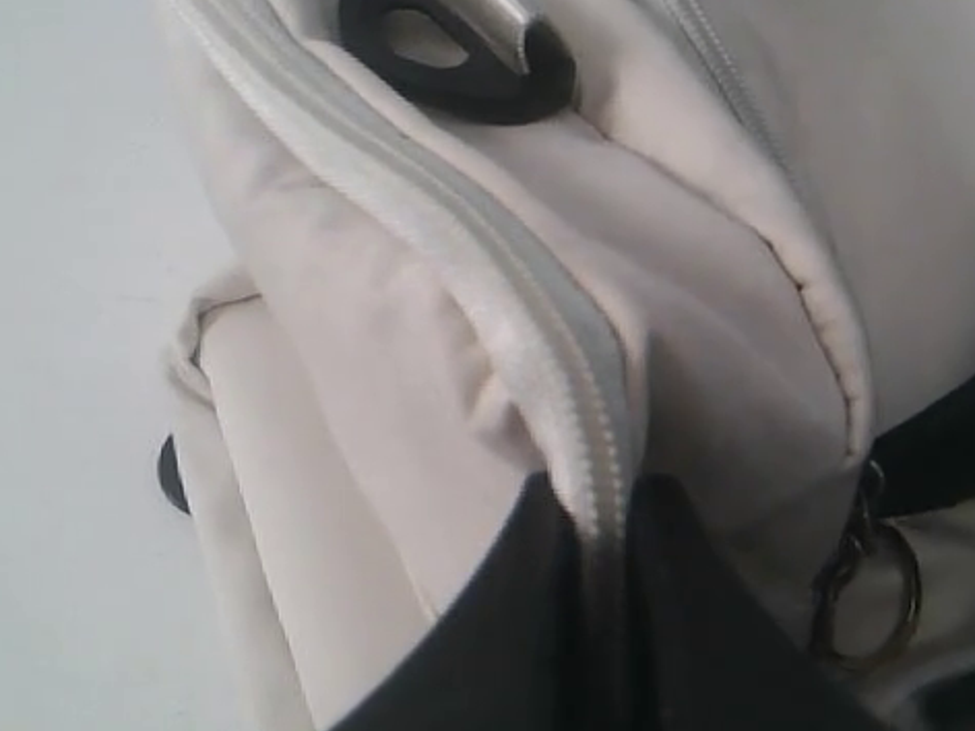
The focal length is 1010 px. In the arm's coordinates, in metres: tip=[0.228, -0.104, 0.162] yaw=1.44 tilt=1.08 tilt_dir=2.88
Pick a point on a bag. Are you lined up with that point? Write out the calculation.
Bag: at (856, 46)
Going straight down, the gripper lands at: (604, 548)
Gap right in the picture ≈ 0.084 m
Gap up in the picture ≈ 0.180 m
Picture right, in the arm's axes = (cos(yaw), sin(yaw)) = (cos(1.44), sin(1.44)) = (0.130, 0.991)
Picture up, in the arm's axes = (-sin(yaw), cos(yaw)) = (-0.991, 0.130)
Move = gap right * picture right + gap up * picture up = 0.084 * (0.130, 0.991) + 0.180 * (-0.991, 0.130) = (-0.167, 0.107) m
Goal = tip + move = (0.228, -0.104) + (-0.167, 0.107) = (0.061, 0.003) m
Distance to move = sqrt((-0.167)^2 + 0.107^2) = 0.198 m
Lined up (within 0.02 m)? 0.198 >= 0.02, so no
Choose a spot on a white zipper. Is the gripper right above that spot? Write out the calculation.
White zipper: at (558, 360)
Going straight down, the gripper lands at: (604, 548)
Gap right in the picture ≈ -0.010 m
Gap up in the picture ≈ 0.010 m
Picture right, in the arm's axes = (cos(yaw), sin(yaw)) = (cos(1.44), sin(1.44)) = (0.130, 0.991)
Picture up, in the arm's axes = (-sin(yaw), cos(yaw)) = (-0.991, 0.130)
Move = gap right * picture right + gap up * picture up = -0.010 * (0.130, 0.991) + 0.010 * (-0.991, 0.130) = (-0.011, -0.009) m
Goal = tip + move = (0.228, -0.104) + (-0.011, -0.009) = (0.217, -0.113) m
Distance to move = sqrt((-0.011)^2 + (-0.009)^2) = 0.014 m
Lined up (within 0.02 m)? 0.014 < 0.02, so yes
